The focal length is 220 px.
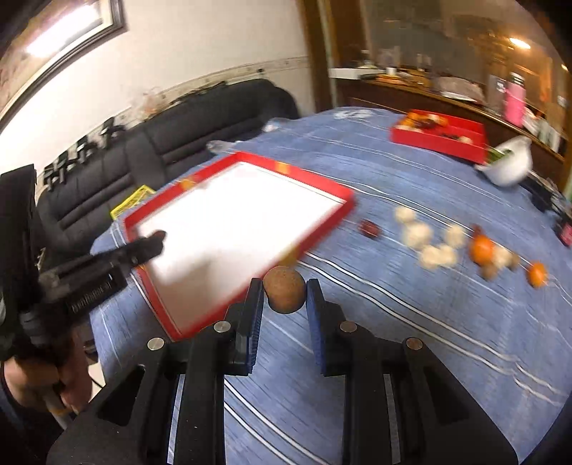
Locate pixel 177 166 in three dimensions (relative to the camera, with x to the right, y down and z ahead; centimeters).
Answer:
(-56.8, -36.2, 105.0)

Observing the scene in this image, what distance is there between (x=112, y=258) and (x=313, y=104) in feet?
5.579

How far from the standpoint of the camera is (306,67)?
1319 mm

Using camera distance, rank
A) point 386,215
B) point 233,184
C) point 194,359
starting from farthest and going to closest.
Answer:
point 233,184 → point 386,215 → point 194,359

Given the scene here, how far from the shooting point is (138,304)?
21.1 centimetres

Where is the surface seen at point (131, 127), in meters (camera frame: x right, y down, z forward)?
(-0.921, -0.641, 0.990)

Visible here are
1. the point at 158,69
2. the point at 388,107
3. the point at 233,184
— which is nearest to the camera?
the point at 233,184

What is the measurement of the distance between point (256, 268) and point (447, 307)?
20.1 centimetres

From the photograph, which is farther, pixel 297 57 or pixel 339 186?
pixel 297 57

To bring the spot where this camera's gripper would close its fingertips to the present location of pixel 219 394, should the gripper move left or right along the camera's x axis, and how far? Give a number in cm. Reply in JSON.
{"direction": "left", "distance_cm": 1.9}

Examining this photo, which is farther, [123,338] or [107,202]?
[107,202]

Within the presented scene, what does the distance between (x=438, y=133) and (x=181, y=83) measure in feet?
4.541

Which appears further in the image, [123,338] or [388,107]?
[388,107]

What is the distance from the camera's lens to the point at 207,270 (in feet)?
0.775

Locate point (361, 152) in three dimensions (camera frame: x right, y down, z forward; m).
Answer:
(0.155, -0.159, 0.397)

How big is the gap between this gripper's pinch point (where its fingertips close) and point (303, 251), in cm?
10.7

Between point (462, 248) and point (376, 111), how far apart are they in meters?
0.549

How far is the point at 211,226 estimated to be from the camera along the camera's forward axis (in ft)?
0.956

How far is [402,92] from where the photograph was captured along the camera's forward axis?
26.70 inches

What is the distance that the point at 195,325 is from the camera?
0.542ft

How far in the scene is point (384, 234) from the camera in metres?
0.240

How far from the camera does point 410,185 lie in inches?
11.70

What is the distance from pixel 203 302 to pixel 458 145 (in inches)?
20.38

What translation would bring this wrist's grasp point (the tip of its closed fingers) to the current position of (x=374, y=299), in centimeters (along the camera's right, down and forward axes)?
(8.3, 2.4, 5.4)

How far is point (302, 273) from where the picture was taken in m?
0.220

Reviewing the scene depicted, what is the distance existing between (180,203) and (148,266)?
138mm

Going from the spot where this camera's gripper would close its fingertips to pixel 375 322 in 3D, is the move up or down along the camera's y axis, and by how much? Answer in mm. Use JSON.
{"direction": "down", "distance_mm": 41}
